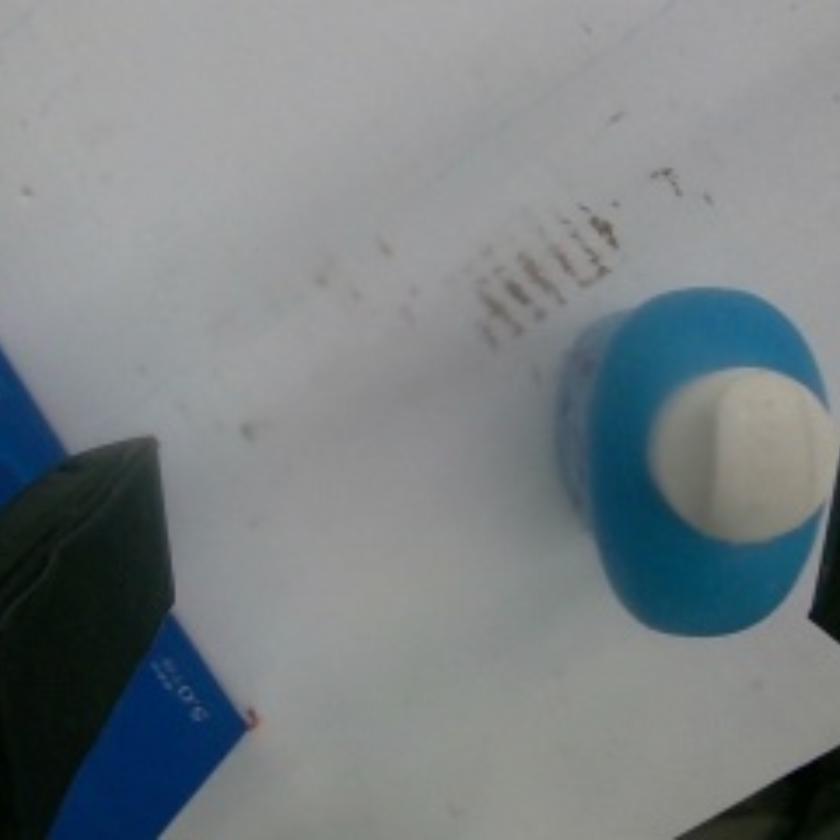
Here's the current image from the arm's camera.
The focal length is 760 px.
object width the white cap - 3.2 centimeters
